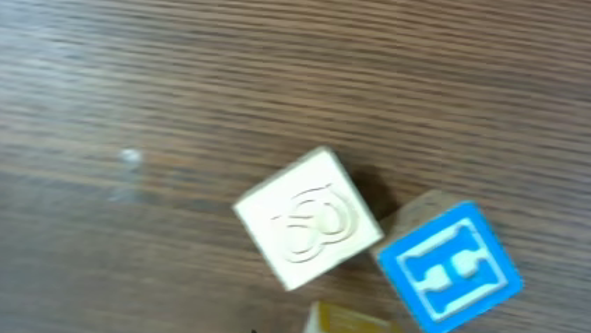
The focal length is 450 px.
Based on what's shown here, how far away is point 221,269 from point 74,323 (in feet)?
0.194

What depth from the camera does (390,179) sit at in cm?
15.5

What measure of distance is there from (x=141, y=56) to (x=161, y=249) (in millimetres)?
67

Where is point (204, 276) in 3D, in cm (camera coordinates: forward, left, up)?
(15.7, 3.2, -3.9)

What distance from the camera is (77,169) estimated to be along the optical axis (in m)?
0.154

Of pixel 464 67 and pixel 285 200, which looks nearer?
pixel 285 200

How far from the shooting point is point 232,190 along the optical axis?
15.5 centimetres

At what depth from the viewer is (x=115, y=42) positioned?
0.498 feet

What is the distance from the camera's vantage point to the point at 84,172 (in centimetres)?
15.4

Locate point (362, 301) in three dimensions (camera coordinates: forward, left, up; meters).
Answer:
(0.158, -0.023, -0.047)

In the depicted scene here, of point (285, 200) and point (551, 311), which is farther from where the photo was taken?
point (551, 311)

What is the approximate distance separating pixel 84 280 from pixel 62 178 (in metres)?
0.038

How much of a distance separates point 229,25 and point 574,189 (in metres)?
0.126

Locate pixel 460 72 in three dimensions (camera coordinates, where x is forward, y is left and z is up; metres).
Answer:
(0.154, -0.053, 0.030)

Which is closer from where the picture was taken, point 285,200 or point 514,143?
point 285,200

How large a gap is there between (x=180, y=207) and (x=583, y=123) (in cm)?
13.6

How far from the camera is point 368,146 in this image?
0.155 m

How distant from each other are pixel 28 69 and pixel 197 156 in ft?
0.219

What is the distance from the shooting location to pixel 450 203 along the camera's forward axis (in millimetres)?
132

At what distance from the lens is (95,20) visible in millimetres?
151

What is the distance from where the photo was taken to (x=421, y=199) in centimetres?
15.0
